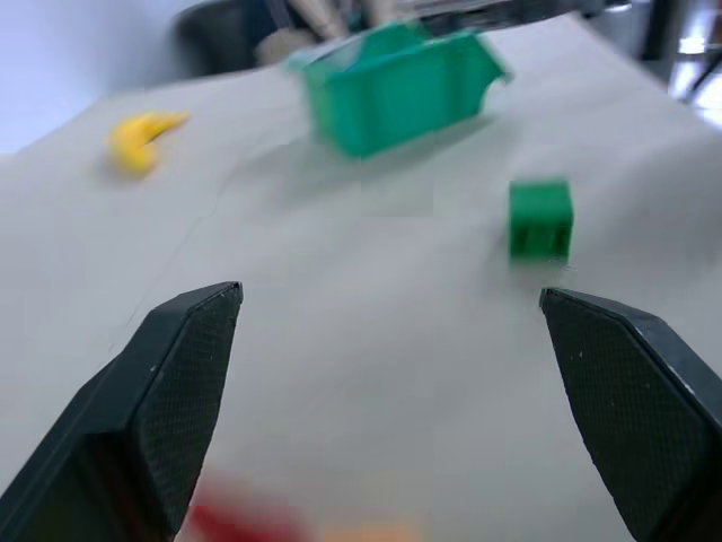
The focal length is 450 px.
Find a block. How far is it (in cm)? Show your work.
Position in the image: (540, 220)
Opposite edges: (509, 221), (572, 221)
Size in pixels = 572 - 509 = 63 px
True size ≈ 3.2 cm
Distance = focal length · true size / size in pixels = 450 · 3.2 / 63 = 22.9 cm
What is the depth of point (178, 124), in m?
0.643
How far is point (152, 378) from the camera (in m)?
0.061
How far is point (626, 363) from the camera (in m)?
0.071
